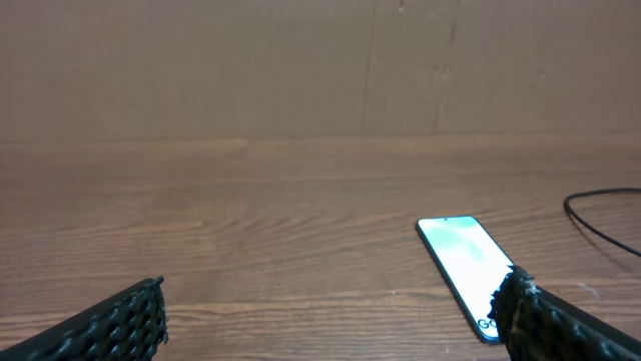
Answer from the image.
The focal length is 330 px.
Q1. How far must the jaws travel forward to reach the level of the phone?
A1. Approx. 191 millimeters

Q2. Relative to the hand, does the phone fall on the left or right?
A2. Right

